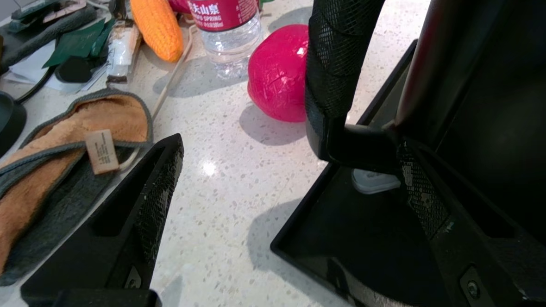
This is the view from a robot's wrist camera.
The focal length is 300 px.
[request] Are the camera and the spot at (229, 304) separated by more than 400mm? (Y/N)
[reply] N
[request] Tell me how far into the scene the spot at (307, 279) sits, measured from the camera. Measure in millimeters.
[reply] 198mm
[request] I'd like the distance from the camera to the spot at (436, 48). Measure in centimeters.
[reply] 13.2cm
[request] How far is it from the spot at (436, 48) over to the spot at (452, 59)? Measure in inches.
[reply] 0.3in
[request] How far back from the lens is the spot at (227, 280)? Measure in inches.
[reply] 8.0in
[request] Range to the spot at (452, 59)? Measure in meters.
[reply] 0.128m
